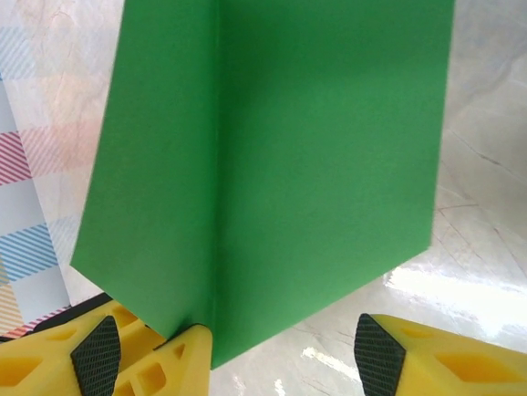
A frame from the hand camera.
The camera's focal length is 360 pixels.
Q: how far are the fingertips from the green sheet at (x=308, y=161)? (in cm) Digits only. Answer: 7.9
